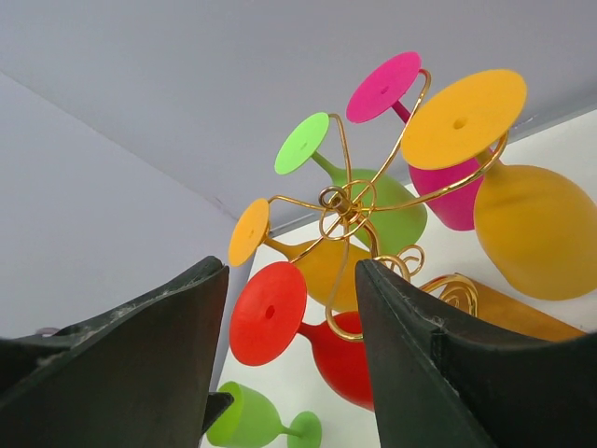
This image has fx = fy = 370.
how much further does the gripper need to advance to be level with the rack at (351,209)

111 millimetres

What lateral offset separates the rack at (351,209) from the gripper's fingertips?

right: 45 millimetres

